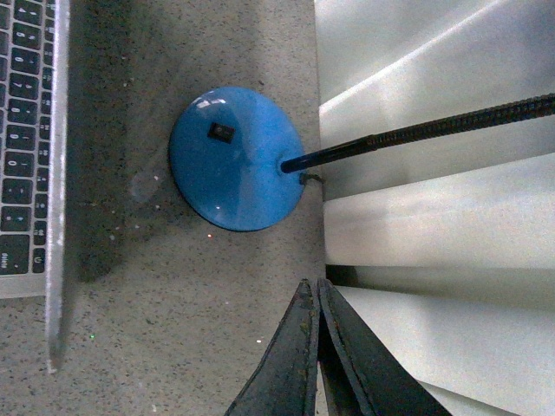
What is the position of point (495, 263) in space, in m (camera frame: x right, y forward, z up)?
(0.150, 0.235, -0.036)

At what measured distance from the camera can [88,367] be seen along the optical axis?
25.1cm

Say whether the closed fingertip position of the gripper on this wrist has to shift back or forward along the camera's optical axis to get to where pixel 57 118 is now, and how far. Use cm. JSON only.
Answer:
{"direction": "back", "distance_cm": 2.0}

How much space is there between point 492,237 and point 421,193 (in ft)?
0.22

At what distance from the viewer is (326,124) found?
393mm

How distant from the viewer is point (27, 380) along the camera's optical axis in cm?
23.2

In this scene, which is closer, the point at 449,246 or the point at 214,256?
the point at 449,246

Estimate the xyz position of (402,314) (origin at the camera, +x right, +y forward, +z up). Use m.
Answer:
(0.107, 0.293, -0.087)

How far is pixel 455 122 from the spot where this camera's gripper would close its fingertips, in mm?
147

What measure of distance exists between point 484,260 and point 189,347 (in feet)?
0.79

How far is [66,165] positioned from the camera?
3.13 inches

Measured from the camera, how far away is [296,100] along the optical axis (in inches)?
15.21

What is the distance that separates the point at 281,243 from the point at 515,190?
0.21 metres

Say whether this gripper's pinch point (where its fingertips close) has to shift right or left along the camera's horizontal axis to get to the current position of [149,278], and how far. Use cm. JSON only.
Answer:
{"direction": "left", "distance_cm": 11.3}

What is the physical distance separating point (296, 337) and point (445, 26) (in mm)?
296

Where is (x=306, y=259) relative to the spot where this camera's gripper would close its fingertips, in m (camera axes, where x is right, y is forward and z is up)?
(0.023, 0.267, -0.028)

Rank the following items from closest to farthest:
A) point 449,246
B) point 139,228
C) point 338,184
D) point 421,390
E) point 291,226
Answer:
point 421,390 < point 449,246 < point 139,228 < point 291,226 < point 338,184

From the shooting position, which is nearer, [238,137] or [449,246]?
[449,246]

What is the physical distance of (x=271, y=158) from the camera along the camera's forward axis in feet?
1.08

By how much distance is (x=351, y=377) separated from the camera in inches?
2.68

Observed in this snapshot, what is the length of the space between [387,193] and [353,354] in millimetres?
267

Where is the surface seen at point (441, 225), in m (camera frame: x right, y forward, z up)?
(0.123, 0.258, -0.010)

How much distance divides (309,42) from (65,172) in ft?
1.28

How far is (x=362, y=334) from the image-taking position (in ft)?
0.25

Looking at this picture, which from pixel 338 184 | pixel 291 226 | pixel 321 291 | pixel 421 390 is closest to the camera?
pixel 421 390

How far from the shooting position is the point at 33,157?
24.2cm

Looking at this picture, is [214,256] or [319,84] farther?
[319,84]
